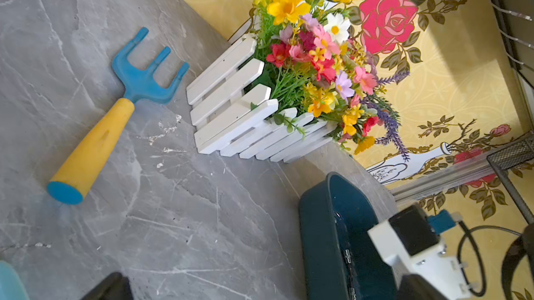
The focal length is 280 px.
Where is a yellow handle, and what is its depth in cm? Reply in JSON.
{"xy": [71, 183], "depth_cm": 19.9}
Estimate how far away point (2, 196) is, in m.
0.187
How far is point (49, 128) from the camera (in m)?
0.225
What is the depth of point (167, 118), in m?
0.324
